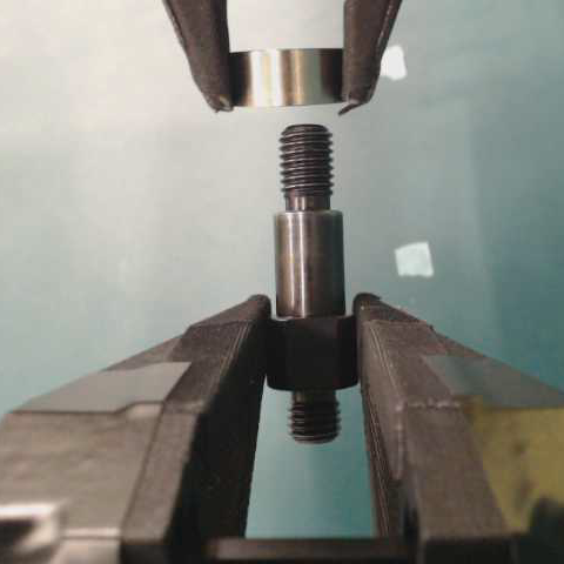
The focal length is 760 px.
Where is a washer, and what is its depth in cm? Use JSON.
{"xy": [291, 79], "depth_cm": 13.1}
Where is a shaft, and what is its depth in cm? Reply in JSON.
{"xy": [307, 264], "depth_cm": 15.8}
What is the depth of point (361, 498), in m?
0.23
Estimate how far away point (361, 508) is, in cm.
22.8
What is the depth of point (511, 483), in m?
0.07
